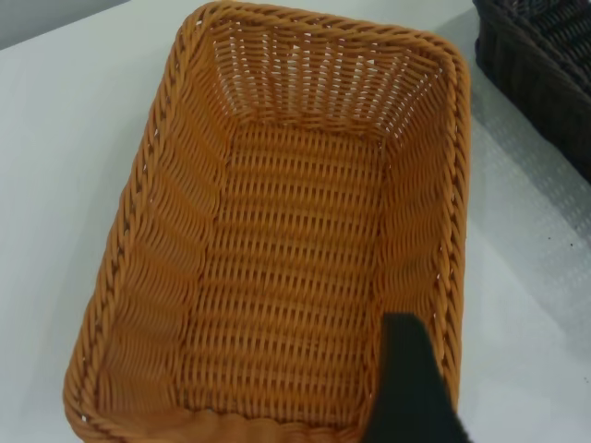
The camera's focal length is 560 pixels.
Query: The point at column 193, row 306 is how far from the point at column 441, row 195?
(A) 9.2 centimeters (B) 18.3 centimeters
Result: (B) 18.3 centimeters
Query: The point at column 421, row 158 is how far from the point at column 202, row 282?
(A) 8.8 centimeters (B) 18.1 centimeters
Result: (B) 18.1 centimeters
Query: The point at column 236, row 268 is how far from the point at column 110, row 325?
(A) 68.2 centimeters (B) 21.0 centimeters (C) 37.8 centimeters (D) 11.6 centimeters
Result: (D) 11.6 centimeters
Query: Work out whether the point at column 104, row 428 or the point at column 421, row 158 is the more distant one.
(A) the point at column 421, row 158 (B) the point at column 104, row 428
Result: (A) the point at column 421, row 158
Query: I want to know how far the point at column 110, row 325 is from the camera.
(A) 30.7 centimeters (B) 87.9 centimeters (C) 51.9 centimeters
Result: (A) 30.7 centimeters
